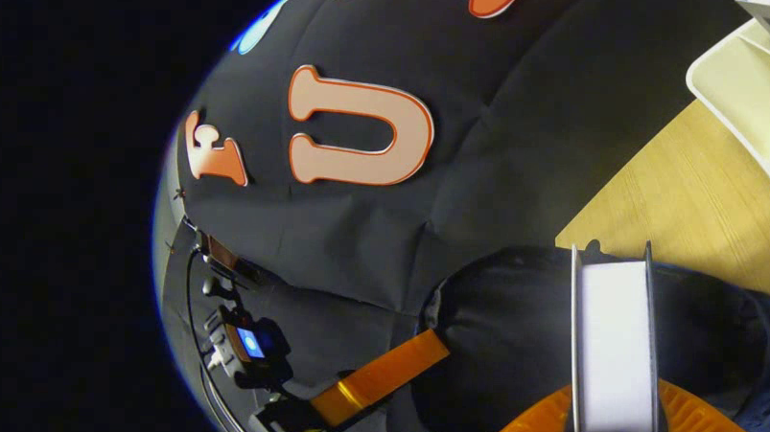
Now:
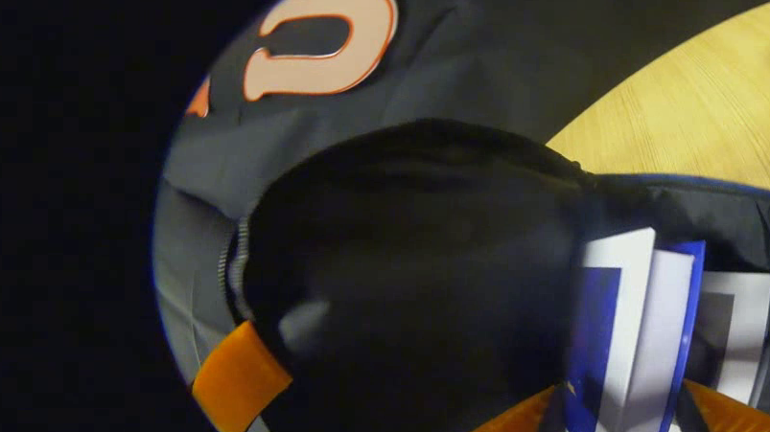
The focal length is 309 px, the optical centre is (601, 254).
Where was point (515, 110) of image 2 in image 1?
[543, 197]
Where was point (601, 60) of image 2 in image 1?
[603, 150]
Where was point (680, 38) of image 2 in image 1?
[661, 123]
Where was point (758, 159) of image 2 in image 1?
[720, 229]
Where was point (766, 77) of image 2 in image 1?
[728, 155]
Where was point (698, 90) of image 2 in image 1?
[677, 173]
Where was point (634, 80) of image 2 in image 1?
[630, 163]
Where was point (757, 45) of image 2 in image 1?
[718, 126]
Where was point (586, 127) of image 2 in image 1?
[599, 205]
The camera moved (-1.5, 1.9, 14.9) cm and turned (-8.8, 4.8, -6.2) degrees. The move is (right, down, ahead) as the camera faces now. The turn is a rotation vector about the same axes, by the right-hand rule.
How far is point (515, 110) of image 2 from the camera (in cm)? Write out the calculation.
Same point in image 1: (543, 197)
Lens distortion: too large to triangulate
Depth ≈ 44.5 cm
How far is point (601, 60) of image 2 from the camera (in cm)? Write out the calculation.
Same point in image 1: (603, 150)
Lens distortion: too large to triangulate
Depth ≈ 38.5 cm
